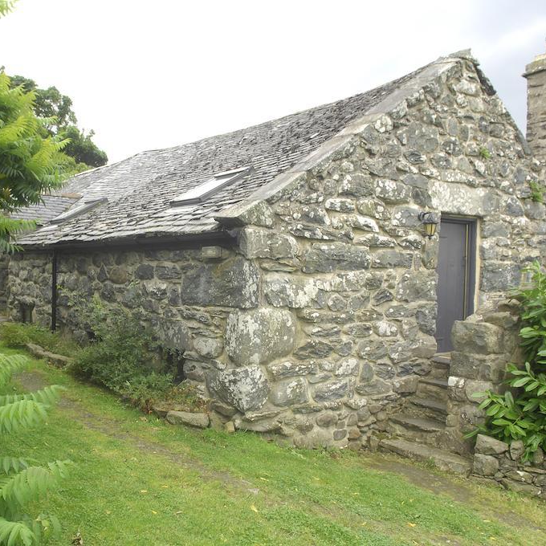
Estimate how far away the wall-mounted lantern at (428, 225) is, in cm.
789.5
